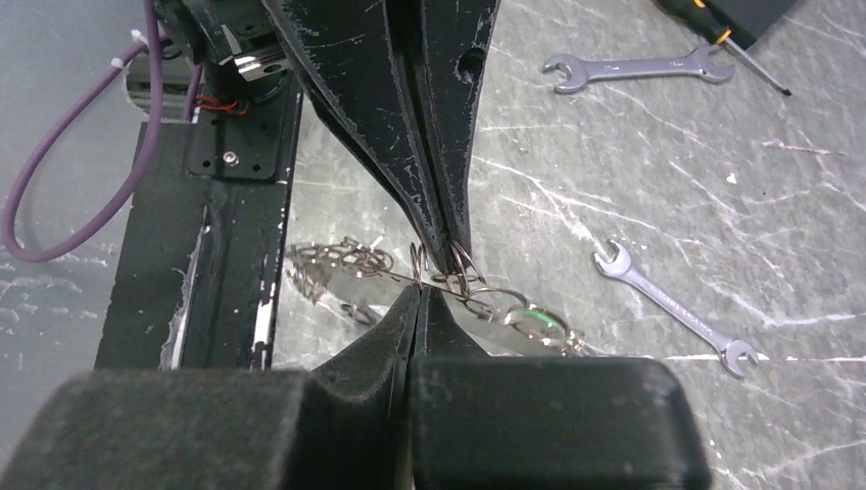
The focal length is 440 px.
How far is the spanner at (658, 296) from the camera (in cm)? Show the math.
Real size: about 13.9 cm
Endpoints: (612, 261), (738, 358)
Size in the image = sqrt((738 - 612)^2 + (358 - 261)^2) = 159 px
Depth = focal length * real size / size in the image = 440 * 13.9 / 159 = 38.5 cm
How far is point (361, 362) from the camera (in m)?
0.08
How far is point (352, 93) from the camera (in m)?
0.10
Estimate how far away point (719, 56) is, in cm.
49.9
